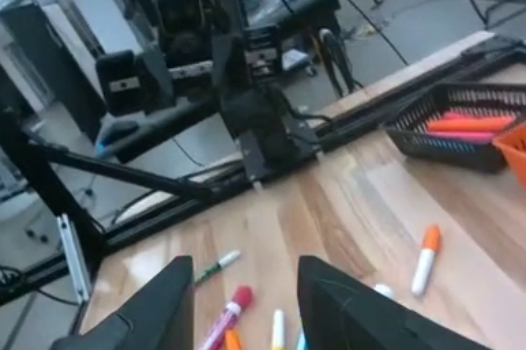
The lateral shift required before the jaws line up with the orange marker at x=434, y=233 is 0.215 m right.
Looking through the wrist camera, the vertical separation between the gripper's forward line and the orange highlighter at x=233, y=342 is 0.242 m down.
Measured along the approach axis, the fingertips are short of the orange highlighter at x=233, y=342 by 0.268 m.
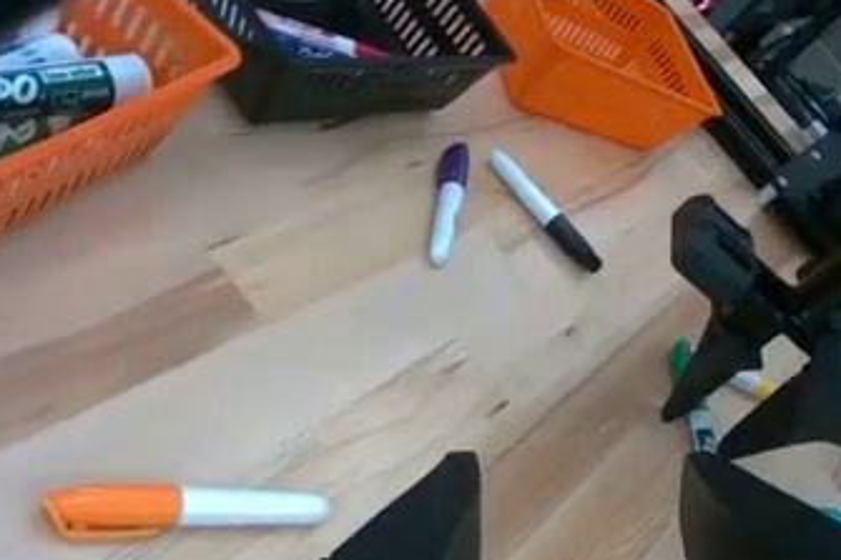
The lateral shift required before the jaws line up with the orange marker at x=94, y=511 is 0.135 m left.
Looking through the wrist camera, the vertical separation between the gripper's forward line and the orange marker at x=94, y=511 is 0.070 m down.
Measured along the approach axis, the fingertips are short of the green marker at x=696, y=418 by 0.312 m.
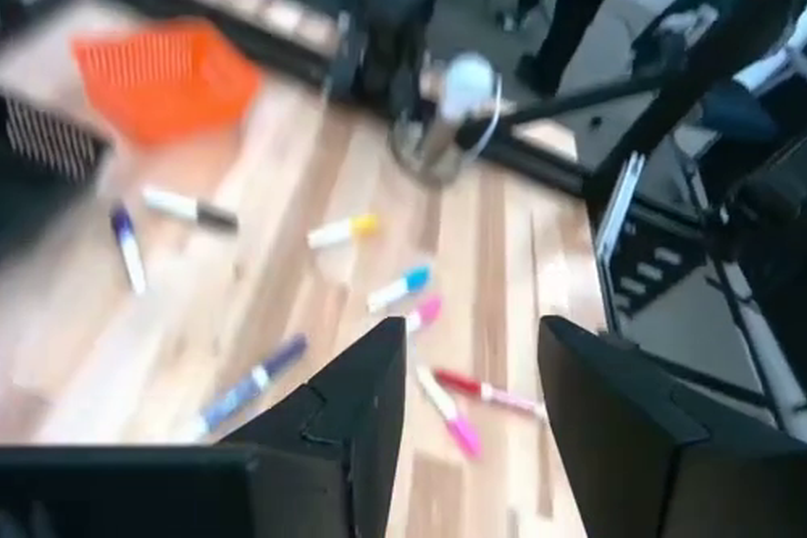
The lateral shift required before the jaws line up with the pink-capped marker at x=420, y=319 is 0.020 m left.
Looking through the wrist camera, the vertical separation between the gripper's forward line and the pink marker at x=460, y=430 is 0.250 m down.
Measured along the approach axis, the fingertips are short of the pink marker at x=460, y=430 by 0.284 m.
